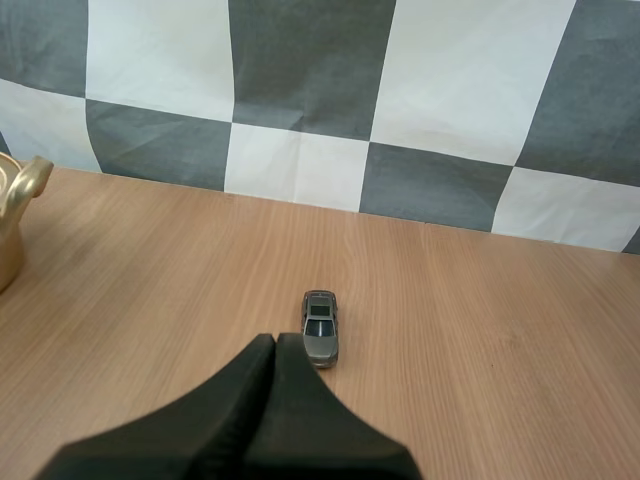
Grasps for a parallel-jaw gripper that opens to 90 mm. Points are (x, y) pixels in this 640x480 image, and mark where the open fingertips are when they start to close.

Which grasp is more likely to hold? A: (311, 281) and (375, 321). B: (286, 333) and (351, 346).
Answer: B

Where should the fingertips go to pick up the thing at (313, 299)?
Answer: [[286, 329], [350, 334]]

